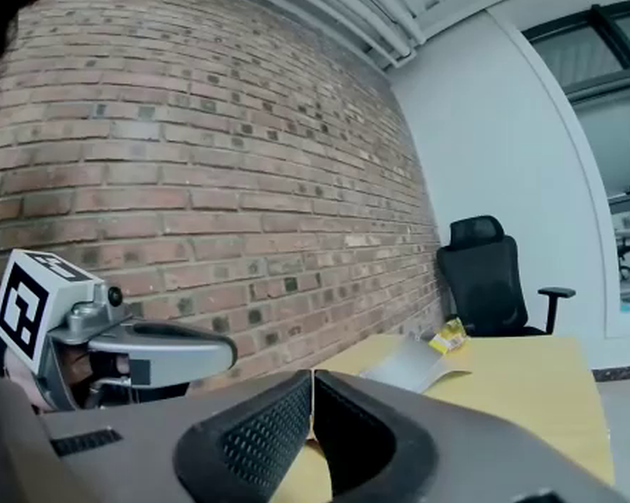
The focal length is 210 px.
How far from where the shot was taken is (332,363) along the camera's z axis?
0.56m

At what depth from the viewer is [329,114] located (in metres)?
0.86

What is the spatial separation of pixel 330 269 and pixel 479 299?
1020 mm

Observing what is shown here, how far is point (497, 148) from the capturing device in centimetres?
109.9

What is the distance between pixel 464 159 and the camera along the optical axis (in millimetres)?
1275

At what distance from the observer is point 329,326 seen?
0.64 metres

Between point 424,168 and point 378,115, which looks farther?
point 424,168

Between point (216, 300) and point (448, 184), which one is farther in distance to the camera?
point (448, 184)

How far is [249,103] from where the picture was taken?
60.4 centimetres

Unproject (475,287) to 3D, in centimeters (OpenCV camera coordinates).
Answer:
(95.4, 20.4, 108.9)

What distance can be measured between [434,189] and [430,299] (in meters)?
0.83

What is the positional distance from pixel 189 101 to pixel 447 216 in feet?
5.26

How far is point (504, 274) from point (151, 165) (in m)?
1.65

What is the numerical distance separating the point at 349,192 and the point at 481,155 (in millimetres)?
1134

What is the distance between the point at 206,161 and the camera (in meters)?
0.49

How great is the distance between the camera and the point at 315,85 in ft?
2.78

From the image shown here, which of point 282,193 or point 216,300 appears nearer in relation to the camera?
point 216,300

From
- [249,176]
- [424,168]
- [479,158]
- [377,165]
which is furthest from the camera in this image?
[424,168]

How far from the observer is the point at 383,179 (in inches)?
40.97

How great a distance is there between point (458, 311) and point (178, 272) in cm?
136.3

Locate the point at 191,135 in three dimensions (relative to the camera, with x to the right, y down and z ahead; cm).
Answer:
(-31.3, -29.8, 47.0)

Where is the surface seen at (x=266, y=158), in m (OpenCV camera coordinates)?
(-0.143, -0.278, 0.607)

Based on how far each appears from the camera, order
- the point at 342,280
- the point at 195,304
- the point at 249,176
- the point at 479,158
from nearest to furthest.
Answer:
the point at 195,304 → the point at 249,176 → the point at 342,280 → the point at 479,158
